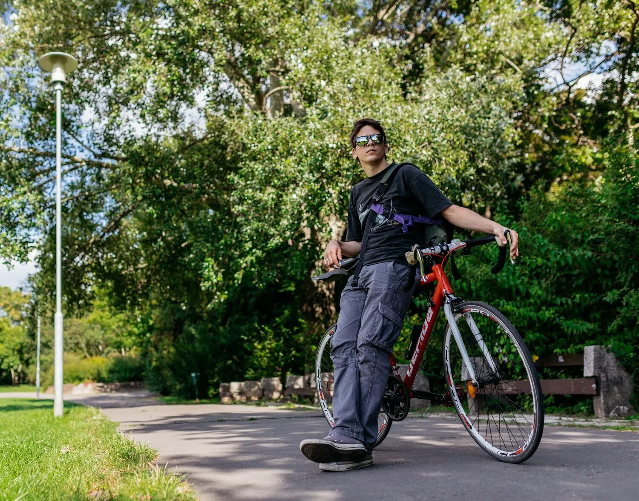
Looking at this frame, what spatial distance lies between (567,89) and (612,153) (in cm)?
964

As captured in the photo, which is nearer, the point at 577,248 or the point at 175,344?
the point at 577,248

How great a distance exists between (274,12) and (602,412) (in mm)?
9975

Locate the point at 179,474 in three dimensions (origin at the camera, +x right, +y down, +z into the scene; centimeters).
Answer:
(-74, 119, 336)

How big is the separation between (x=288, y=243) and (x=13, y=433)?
260 inches

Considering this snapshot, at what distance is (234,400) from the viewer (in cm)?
1442

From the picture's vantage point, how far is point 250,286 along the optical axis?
16.6 metres

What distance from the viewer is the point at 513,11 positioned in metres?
14.1

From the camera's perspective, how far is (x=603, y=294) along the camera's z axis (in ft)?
21.7

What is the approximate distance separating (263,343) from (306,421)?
7.95 m

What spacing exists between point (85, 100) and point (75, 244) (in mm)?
3844

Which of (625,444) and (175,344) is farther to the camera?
(175,344)

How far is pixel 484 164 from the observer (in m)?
12.1

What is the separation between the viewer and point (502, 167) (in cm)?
1262

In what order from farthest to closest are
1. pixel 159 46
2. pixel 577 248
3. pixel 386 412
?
pixel 159 46, pixel 577 248, pixel 386 412

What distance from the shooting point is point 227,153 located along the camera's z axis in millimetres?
13820

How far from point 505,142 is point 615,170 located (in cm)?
602

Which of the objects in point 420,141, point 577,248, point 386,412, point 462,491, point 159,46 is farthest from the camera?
point 159,46

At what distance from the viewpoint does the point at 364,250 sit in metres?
3.93

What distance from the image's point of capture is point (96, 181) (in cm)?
1569

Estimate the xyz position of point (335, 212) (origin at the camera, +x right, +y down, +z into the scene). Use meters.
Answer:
(0.27, -0.63, 10.61)

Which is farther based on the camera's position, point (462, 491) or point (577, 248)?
point (577, 248)

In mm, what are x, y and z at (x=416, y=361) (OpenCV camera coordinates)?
(598, 685, 3898)
